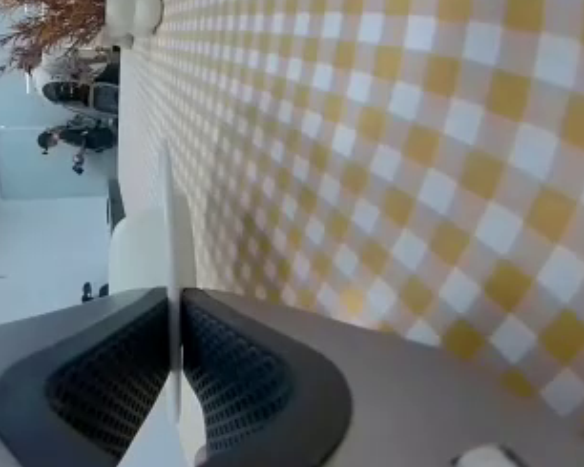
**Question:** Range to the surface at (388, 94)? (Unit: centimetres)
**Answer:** Approximately 10.1 centimetres.

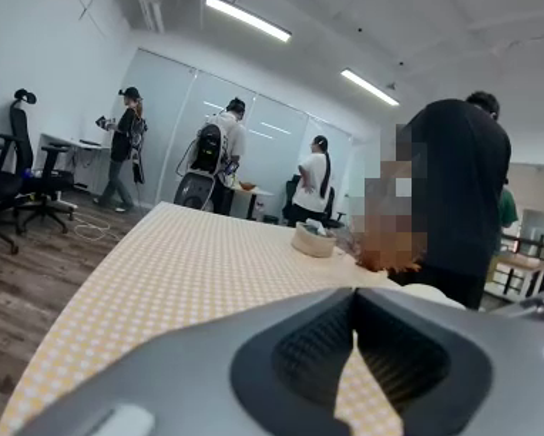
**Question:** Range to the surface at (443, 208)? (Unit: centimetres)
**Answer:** Approximately 63.5 centimetres.

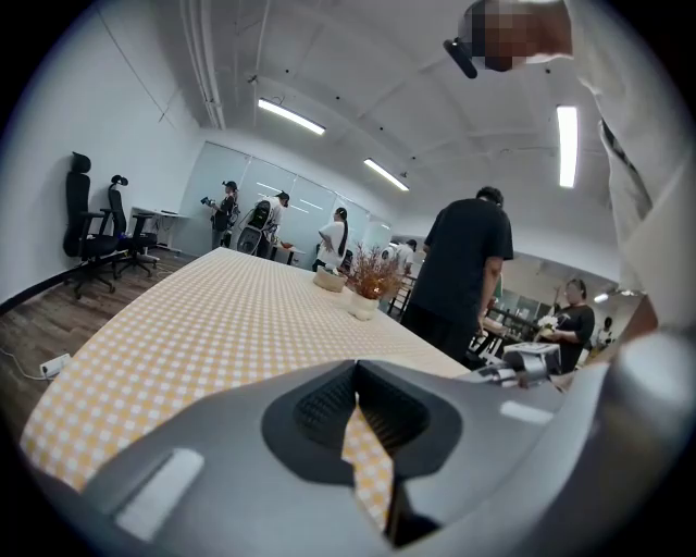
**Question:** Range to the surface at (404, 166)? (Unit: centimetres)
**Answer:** Approximately 347.8 centimetres.

